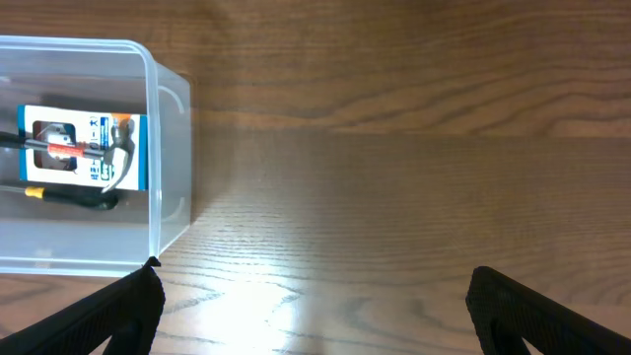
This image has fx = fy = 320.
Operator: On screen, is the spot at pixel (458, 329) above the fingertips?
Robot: No
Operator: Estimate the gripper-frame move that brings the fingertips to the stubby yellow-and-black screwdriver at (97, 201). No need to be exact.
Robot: 9 in left, 4 in down, 9 in forward
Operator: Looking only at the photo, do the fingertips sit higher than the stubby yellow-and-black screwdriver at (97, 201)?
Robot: No
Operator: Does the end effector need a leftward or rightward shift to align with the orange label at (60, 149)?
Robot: Left
